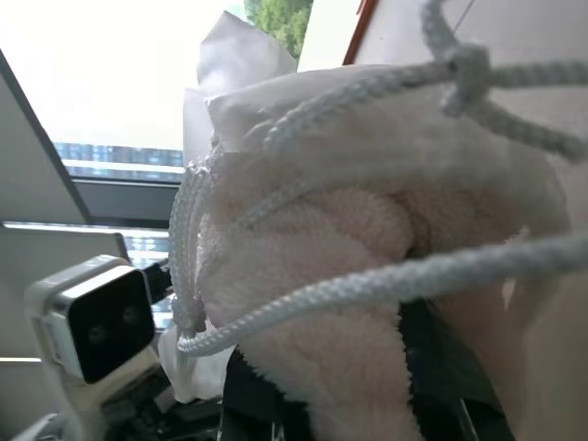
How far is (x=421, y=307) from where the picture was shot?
6.8cm

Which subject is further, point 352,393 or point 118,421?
point 118,421

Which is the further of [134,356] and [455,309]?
[134,356]

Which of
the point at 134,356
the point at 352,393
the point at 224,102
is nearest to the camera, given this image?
the point at 352,393

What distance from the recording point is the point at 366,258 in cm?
6.6

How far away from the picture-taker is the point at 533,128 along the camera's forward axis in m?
0.070

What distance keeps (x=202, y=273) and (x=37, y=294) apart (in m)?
0.105

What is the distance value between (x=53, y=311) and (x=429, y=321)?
128 mm

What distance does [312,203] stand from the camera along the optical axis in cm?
6.8

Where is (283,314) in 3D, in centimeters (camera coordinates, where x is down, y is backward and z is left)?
(1.4, -6.0, 0.2)

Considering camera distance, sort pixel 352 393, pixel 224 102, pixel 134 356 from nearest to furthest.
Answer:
pixel 352 393
pixel 224 102
pixel 134 356

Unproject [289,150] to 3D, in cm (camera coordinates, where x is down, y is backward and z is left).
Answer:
(-1.1, -6.8, 0.1)

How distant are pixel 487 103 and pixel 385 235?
2.7cm

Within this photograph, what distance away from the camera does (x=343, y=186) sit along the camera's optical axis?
0.068 metres

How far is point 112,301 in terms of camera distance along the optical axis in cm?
15.4

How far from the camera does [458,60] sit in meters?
0.063

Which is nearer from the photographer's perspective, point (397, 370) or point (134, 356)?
point (397, 370)

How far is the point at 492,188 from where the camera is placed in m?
0.070

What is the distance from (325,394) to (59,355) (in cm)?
12.6

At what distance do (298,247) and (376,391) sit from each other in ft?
0.079

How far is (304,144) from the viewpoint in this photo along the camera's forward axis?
0.223ft

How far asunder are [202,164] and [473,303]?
0.201ft

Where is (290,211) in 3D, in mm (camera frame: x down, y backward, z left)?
(-2, -69, 1)
